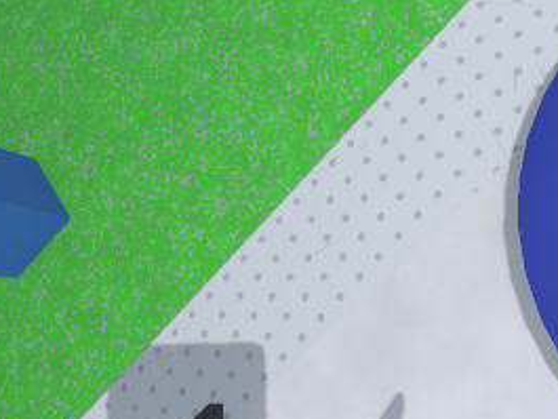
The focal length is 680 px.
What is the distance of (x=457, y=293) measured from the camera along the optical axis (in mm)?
312

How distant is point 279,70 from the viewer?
149.1cm

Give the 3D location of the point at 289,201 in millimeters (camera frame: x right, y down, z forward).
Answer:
(7, -5, 376)

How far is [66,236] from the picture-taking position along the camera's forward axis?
172.5 centimetres

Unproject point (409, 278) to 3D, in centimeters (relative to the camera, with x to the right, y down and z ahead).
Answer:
(6.4, 3.4, 32.7)

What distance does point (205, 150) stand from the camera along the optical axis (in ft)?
5.10

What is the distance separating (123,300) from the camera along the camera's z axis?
5.201 feet

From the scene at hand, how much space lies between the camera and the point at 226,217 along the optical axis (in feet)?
4.86

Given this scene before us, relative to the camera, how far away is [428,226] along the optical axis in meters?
0.33

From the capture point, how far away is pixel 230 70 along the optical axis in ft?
5.14

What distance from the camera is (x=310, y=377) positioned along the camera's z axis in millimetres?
346
